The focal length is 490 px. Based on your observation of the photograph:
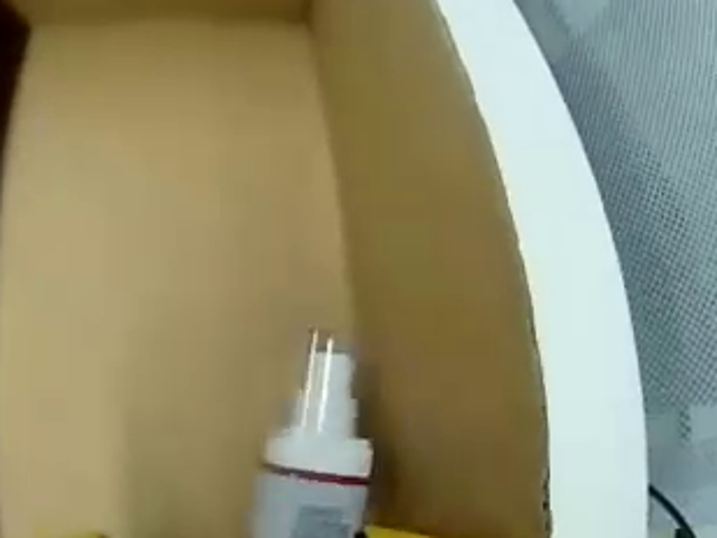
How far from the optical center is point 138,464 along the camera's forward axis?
0.422 feet

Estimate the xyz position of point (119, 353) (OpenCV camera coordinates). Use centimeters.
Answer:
(-7.4, 2.6, 13.7)

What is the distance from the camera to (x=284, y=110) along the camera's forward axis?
0.19 m

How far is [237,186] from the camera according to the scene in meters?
0.17

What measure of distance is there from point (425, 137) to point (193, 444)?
0.11 metres

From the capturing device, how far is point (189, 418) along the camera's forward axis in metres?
0.14

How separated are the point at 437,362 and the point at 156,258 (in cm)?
9.5

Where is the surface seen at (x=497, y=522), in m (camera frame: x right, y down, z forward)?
(0.032, 0.050, 0.089)

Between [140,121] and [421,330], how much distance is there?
126mm

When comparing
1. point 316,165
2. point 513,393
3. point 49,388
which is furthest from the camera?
point 316,165

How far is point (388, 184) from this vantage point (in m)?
0.14

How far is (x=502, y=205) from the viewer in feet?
0.31

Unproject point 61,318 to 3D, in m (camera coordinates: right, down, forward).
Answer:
(-0.093, 0.015, 0.134)

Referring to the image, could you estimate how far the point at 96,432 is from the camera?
0.13m

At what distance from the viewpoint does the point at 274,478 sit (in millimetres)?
98

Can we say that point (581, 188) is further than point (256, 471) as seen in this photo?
Yes

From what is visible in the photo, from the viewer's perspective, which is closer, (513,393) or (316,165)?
(513,393)

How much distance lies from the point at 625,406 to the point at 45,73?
296mm

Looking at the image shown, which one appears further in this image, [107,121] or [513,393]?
[107,121]

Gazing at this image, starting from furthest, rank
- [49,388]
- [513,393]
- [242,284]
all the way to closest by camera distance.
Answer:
[242,284] > [49,388] > [513,393]

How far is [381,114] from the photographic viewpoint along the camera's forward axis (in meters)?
0.14

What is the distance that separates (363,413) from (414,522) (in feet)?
0.15

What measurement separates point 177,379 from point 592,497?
183 millimetres
